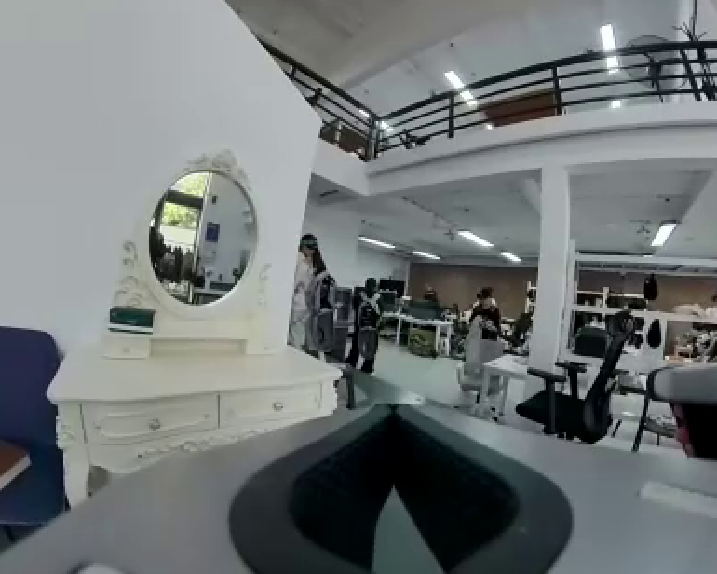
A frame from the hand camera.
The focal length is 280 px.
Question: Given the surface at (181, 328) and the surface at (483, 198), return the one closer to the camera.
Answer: The surface at (181, 328).

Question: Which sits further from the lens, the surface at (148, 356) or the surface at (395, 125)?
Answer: The surface at (395, 125).

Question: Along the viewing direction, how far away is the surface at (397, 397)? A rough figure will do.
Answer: Roughly 2.8 metres.

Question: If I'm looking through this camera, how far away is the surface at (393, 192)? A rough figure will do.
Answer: Roughly 3.3 metres.

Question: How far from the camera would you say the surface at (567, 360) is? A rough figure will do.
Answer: Roughly 1.9 metres.

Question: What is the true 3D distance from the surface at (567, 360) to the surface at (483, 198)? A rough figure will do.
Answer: Roughly 2.6 metres.

